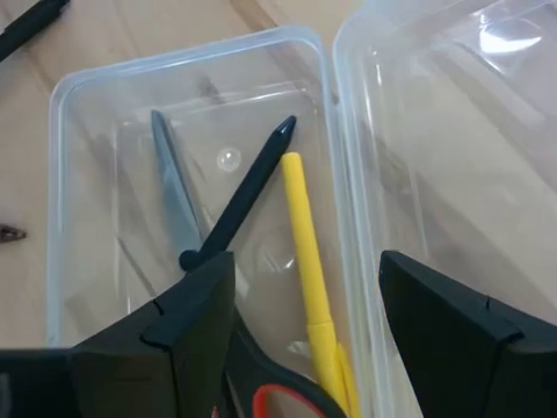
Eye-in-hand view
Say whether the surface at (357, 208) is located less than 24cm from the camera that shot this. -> yes
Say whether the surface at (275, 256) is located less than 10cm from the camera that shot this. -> no
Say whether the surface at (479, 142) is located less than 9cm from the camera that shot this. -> no
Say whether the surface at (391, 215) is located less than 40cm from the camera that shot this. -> yes
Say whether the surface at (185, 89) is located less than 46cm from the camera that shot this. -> yes
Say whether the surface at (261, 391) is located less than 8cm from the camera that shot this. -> no
